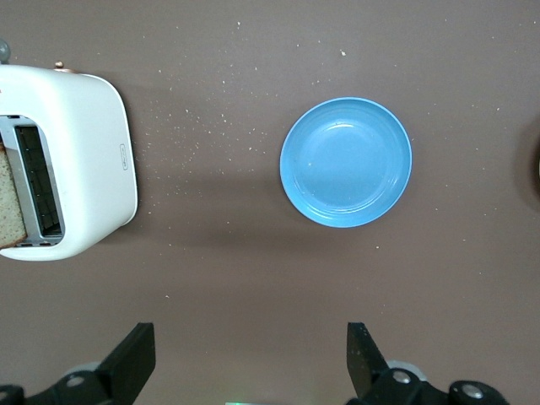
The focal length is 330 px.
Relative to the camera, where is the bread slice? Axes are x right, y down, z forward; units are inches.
-11.5, 0.8, 14.3

